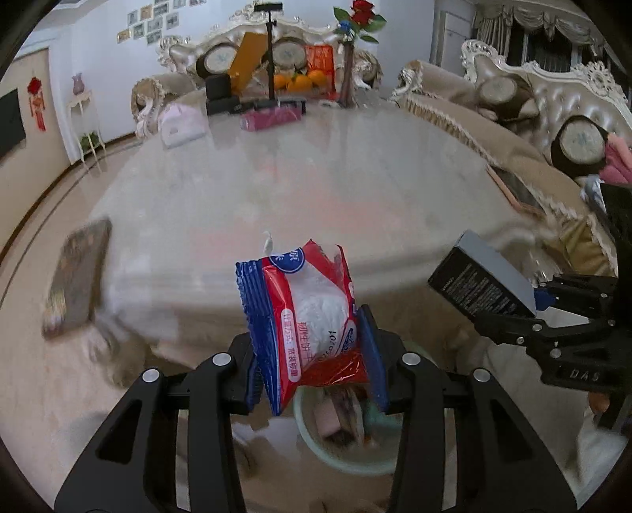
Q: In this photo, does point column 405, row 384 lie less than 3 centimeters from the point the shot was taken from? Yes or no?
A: no
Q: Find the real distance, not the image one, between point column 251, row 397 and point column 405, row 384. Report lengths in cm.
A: about 4.7 centimeters
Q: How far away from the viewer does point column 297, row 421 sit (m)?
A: about 0.299 meters
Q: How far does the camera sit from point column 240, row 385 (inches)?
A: about 2.6 inches
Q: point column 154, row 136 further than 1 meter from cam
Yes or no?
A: no
